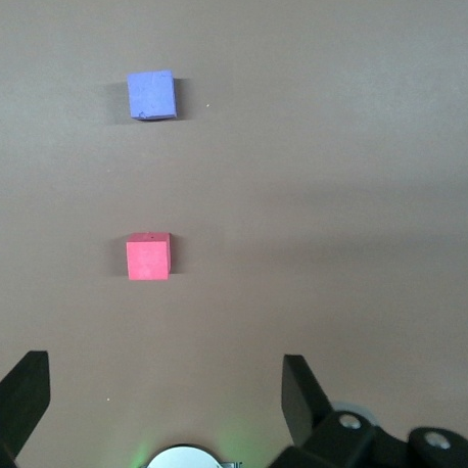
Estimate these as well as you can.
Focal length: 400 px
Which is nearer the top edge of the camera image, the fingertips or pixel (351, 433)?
the fingertips
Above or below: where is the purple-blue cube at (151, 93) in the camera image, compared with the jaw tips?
above
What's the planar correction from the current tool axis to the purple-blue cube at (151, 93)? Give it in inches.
left by 1.7 and up by 8.3
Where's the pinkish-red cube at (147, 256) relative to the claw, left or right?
left
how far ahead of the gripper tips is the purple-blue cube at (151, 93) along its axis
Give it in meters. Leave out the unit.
0.395
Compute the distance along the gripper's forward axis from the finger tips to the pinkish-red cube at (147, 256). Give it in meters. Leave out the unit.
0.425
